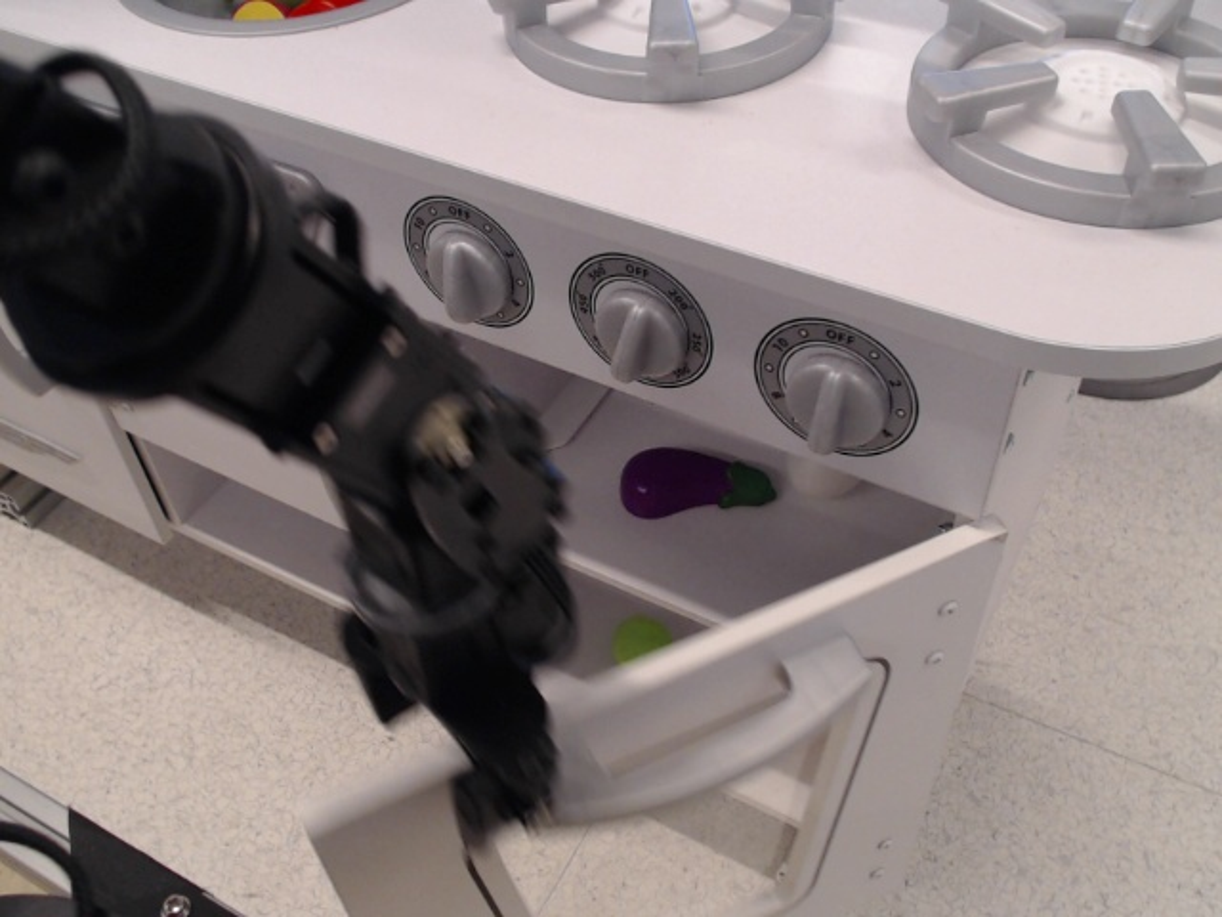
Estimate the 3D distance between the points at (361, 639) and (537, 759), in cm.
7.6
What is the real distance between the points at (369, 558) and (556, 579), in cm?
5.4
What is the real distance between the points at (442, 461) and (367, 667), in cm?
14.4
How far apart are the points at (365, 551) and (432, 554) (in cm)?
2.5
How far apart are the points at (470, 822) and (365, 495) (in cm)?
11.9
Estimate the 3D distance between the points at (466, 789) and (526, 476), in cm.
10.4
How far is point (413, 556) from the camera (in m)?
0.267
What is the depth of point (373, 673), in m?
0.364
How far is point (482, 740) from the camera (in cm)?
31.5
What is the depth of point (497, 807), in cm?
32.3
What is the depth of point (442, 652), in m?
0.303
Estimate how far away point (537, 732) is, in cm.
31.7
